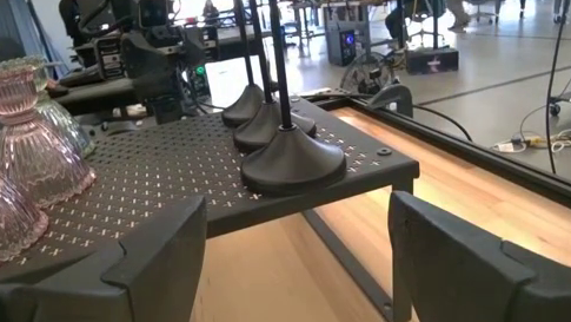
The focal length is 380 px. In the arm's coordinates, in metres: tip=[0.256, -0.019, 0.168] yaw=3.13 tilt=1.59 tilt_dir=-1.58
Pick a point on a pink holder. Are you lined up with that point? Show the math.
Pink holder: at (37, 158)
Where the gripper would land if lowered vertically: below the picture
Gap right in the picture ≈ -0.170 m
Gap up in the picture ≈ 0.139 m
Picture right, in the arm's axes = (cos(yaw), sin(yaw)) = (cos(3.13), sin(3.13)) = (-1.000, 0.012)
Picture up, in the arm's axes = (-sin(yaw), cos(yaw)) = (-0.012, -1.000)
Move = gap right × picture right + gap up × picture up = -0.170 × (-1.000, 0.012) + 0.139 × (-0.012, -1.000) = (0.168, -0.141) m
Goal = tip + move = (0.256, -0.019) + (0.168, -0.141) = (0.424, -0.160) m
Distance to move = √(0.168² + (-0.141)²) = 0.219 m
Lined up (within 0.02 m)? 0.219 ≥ 0.02, so no
